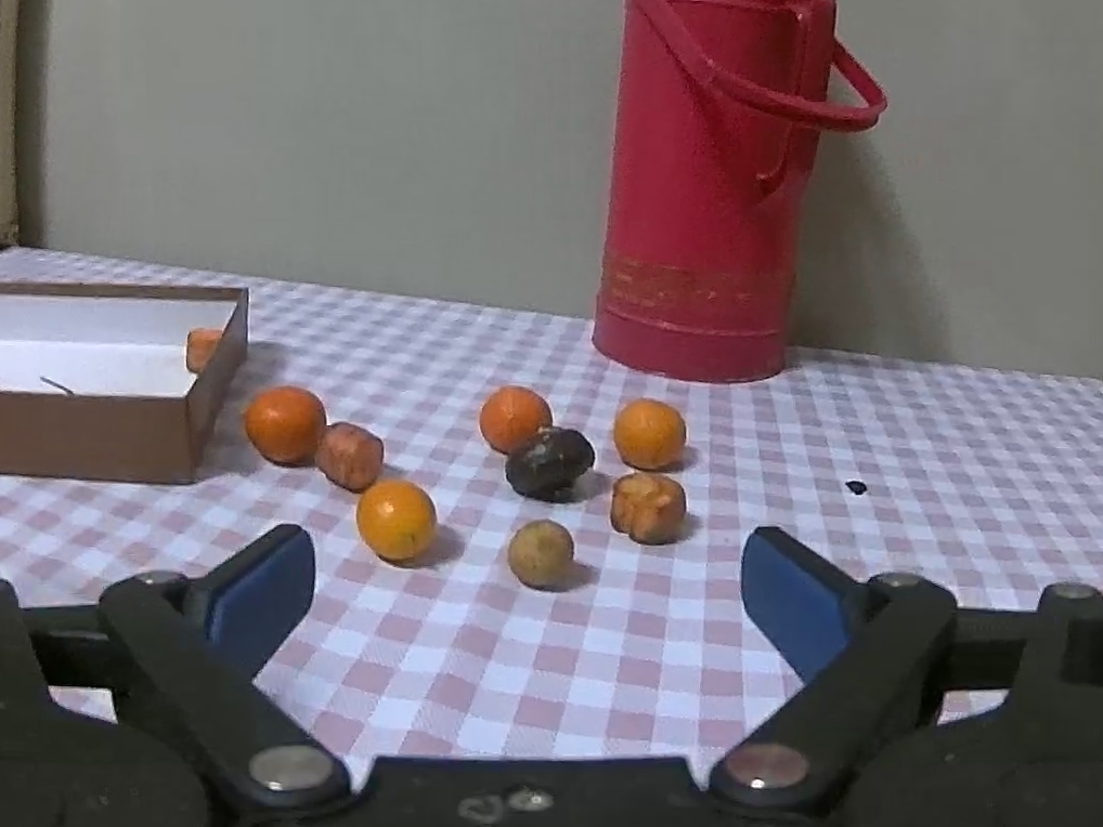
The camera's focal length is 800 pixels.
If the robot was trying to centre the box at 78,410, did its aim overshoot to the left? Answer: no
The box at 78,410 sits toward which compass direction, west or east, if this photo was taken with the camera level and looking north? Answer: west
